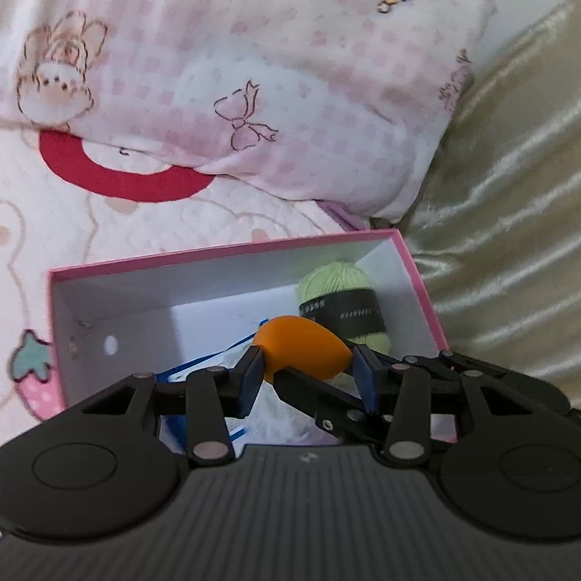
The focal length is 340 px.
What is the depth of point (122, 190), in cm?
29.1
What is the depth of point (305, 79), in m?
0.286
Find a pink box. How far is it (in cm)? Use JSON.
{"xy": [154, 313], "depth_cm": 27.1}
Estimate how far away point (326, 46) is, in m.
0.264
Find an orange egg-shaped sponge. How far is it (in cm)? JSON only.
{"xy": [296, 342], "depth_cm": 15.2}
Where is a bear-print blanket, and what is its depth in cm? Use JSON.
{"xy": [33, 202], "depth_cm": 23.7}
